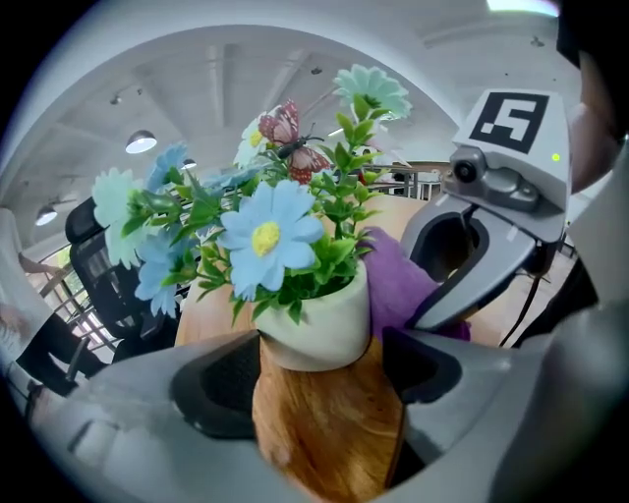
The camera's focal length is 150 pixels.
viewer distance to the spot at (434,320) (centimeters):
7.2
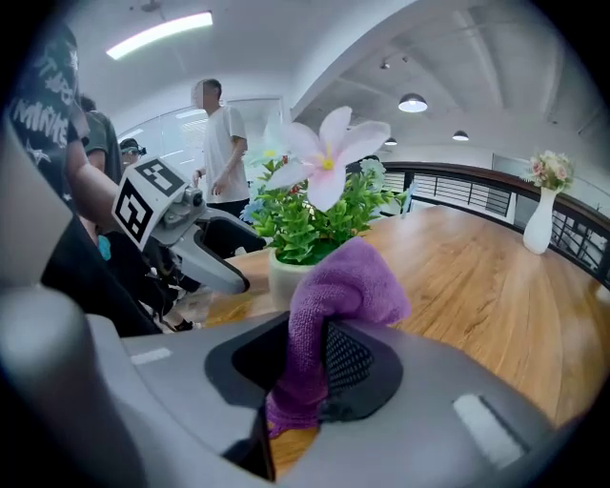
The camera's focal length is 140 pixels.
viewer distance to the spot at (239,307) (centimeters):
19.0
